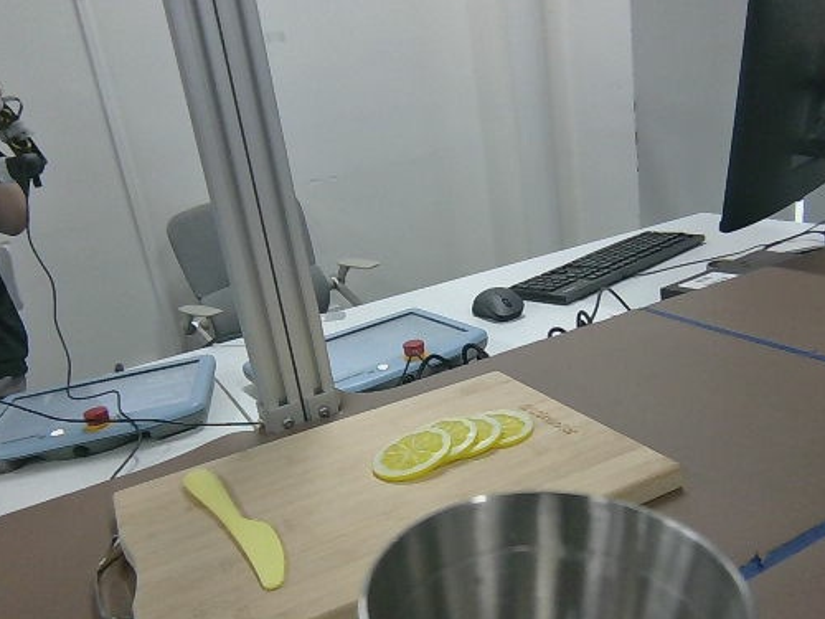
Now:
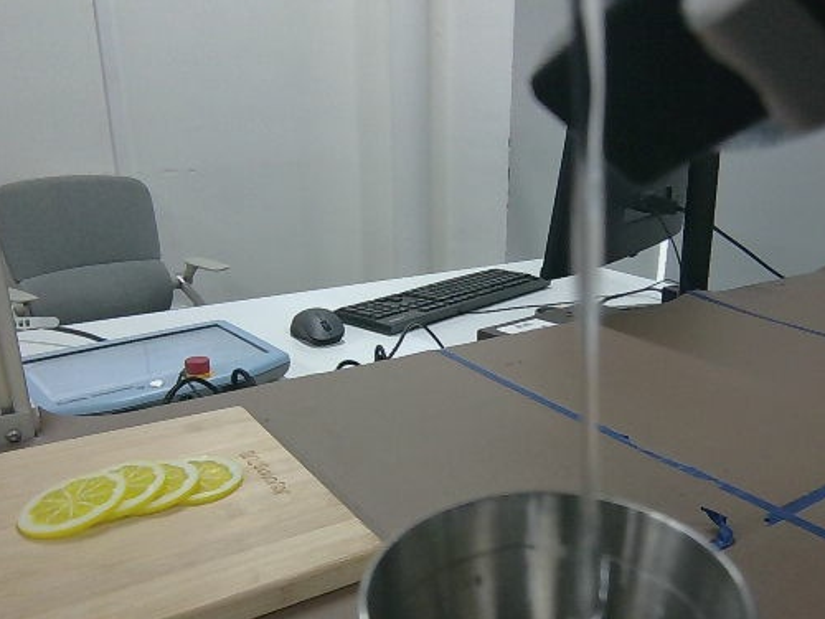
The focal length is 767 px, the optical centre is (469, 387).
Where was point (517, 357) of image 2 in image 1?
[718, 307]
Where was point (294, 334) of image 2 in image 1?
[477, 314]
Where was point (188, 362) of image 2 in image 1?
[406, 346]
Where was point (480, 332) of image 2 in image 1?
[664, 290]
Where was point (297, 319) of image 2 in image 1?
[478, 300]
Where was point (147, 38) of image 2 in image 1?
[283, 60]
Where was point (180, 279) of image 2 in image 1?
[335, 280]
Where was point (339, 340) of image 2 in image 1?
[520, 315]
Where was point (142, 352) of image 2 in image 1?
[360, 342]
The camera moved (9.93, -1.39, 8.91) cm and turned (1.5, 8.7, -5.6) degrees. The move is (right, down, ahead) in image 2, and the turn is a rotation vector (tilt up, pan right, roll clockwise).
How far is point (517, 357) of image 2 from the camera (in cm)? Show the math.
In image 1: (718, 307)
Lens distortion: small
Corrected for the turn = (718, 307) rotated by (-1.5, -8.7, 5.6) degrees = (600, 348)
Shift in x = 600 - 517 = 83 px
Pixels from centre = 600 - 469 = 131 px
Depth = (focal length * move right - pixels from centre * move ahead) / shift = (767 * 9.93 - 131 * 8.91) / 83 = (7616.31 - 1167.21) / 83 = 6449.1 / 83 = 77.7 cm
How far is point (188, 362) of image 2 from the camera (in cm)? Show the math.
In image 1: (406, 346)
Lens distortion: small
Corrected for the turn = (406, 346) rotated by (-1.5, -8.7, 5.6) degrees = (290, 354)
Shift in x = 290 - 188 = 102 px
Pixels from centre = 290 - 469 = -179 px
Depth = (focal length * move right - pixels from centre * move ahead) / shift = (767 * 9.93 - (-179) * 8.91) / 102 = (7616.31 - (-1594.89)) / 102 = 9211.2 / 102 = 90.3 cm
